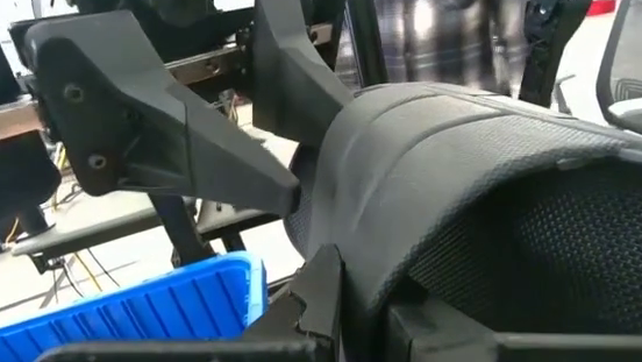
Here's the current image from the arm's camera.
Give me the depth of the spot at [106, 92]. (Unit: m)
Roughly 0.114 metres
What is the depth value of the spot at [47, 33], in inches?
Roughly 4.1 inches
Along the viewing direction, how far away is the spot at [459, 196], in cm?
Roughly 7.1 centimetres
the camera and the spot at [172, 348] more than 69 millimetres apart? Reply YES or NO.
NO
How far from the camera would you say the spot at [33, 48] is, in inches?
Roughly 4.1 inches
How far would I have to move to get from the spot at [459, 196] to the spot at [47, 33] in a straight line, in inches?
Roughly 4.6 inches
